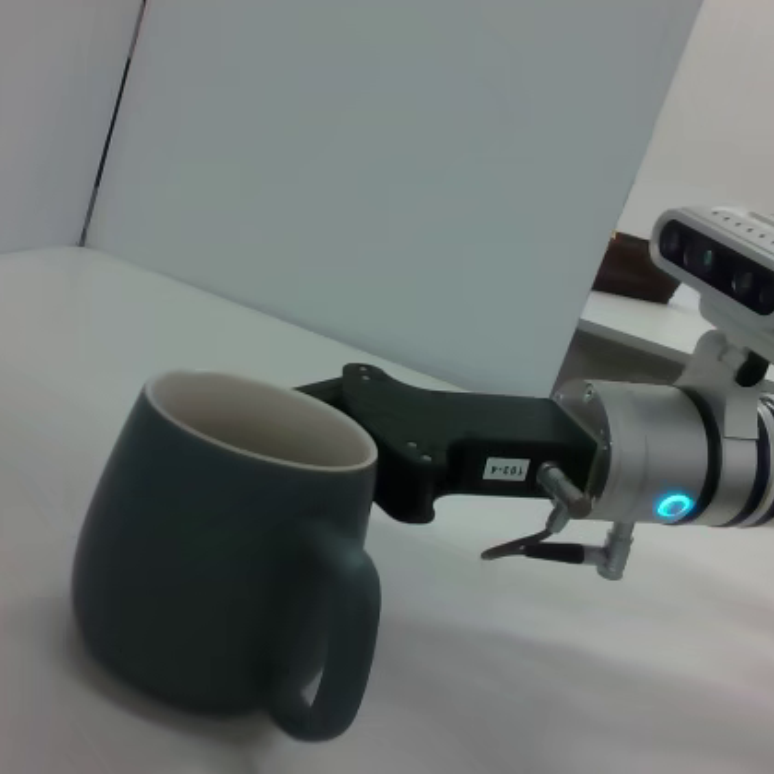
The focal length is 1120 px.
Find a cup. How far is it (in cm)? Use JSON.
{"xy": [227, 581], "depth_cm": 33.3}
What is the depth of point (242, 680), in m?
0.35
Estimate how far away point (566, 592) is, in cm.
53.0
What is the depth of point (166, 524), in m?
0.34
